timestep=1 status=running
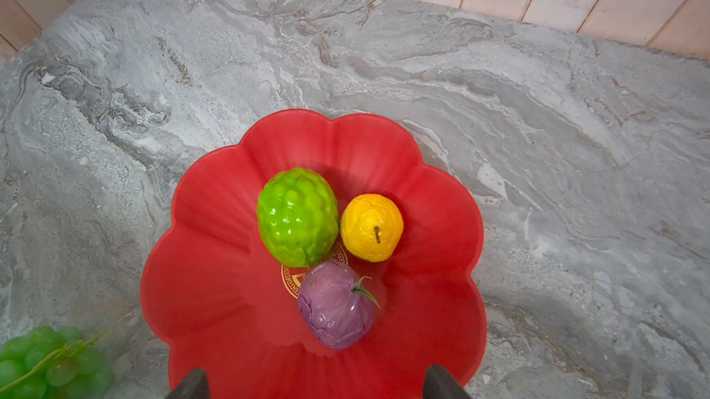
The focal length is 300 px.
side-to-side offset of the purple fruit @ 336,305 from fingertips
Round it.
Right: 0.02 m
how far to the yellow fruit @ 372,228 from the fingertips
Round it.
0.13 m
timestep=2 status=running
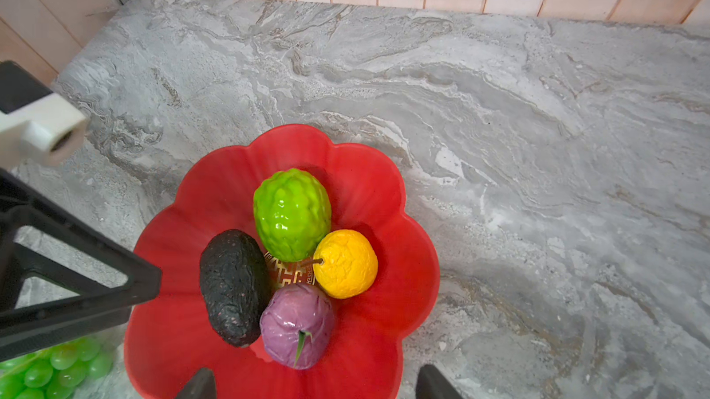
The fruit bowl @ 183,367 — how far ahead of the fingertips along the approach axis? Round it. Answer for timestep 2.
0.09 m
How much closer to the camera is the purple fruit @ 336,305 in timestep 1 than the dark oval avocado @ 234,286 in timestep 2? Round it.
0.03 m
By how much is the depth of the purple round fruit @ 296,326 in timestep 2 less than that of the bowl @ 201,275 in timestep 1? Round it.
0.05 m
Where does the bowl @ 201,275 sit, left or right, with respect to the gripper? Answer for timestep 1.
Left
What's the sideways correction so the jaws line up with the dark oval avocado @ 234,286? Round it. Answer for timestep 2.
Left: 0.06 m
